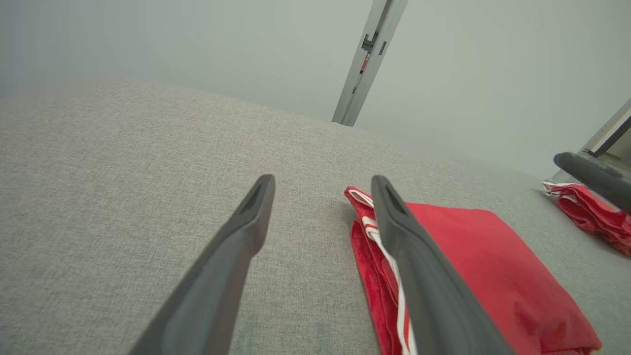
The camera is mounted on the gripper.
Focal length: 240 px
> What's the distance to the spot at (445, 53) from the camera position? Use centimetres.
Estimated at 66.9 centimetres.
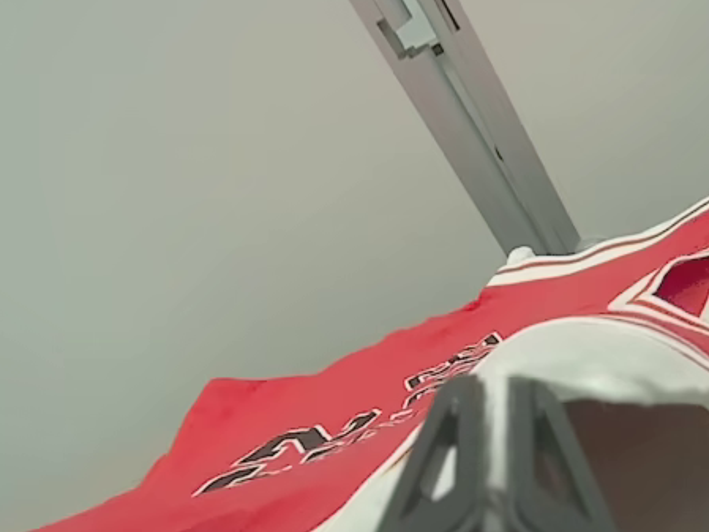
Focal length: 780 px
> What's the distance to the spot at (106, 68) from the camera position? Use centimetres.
Estimated at 75.7 centimetres.
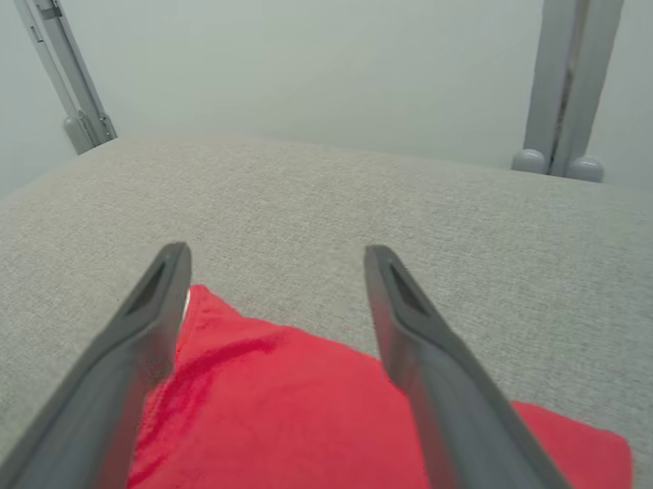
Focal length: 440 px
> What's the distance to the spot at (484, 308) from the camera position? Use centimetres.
Estimated at 26.0 centimetres.
